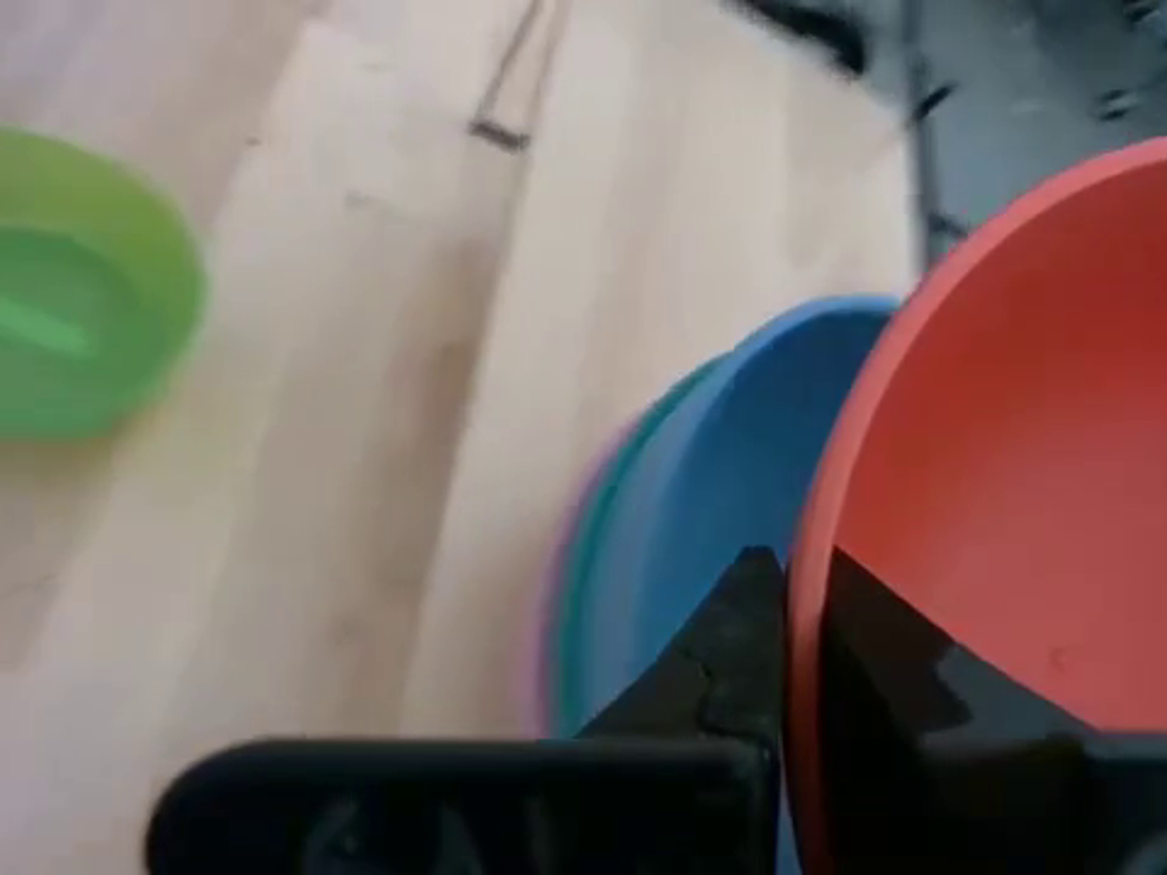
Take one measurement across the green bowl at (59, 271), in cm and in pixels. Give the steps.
Actual span ≈ 11.1 cm
Edges: (60, 142), (60, 436)
Apparent span = 436 − 142 = 294 px
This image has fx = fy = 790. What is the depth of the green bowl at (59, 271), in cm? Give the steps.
Depth = focal length × actual span ÷ apparent span = 790 × 11.1 ÷ 294 = 29.8 cm
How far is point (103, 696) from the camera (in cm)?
28.2
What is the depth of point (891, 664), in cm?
7.0
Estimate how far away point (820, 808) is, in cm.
8.2
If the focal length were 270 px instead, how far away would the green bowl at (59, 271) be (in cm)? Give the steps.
Depth = focal length × actual span ÷ apparent span = 270 × 11.1 ÷ 294 = 10.2 cm
